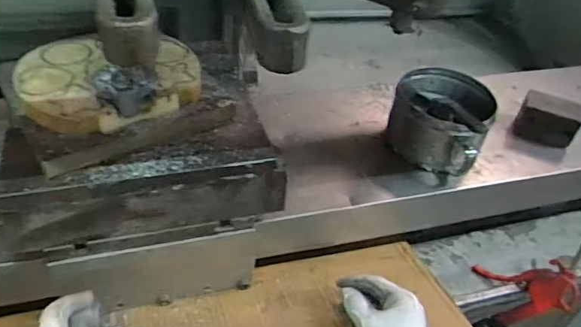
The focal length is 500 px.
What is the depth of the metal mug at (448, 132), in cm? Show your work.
Opposite edges: (461, 72), (417, 167)
Real span ≈ 14.8 cm
Apparent span = √((461 - 417)² + (167 - 72)²) = 105 px
Distance = focal length × real span / apparent span = 500 × 14.8 / 105 = 70.5 cm
